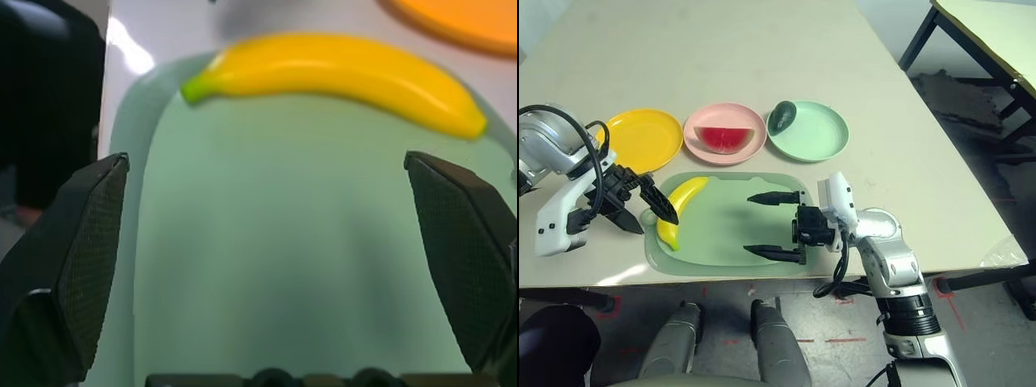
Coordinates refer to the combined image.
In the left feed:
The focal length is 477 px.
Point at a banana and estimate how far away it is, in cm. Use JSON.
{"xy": [337, 77], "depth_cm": 26.7}
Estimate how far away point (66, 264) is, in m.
0.084
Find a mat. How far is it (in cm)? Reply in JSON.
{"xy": [296, 250], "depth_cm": 20.2}
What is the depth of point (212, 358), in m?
0.168
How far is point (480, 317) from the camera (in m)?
0.089
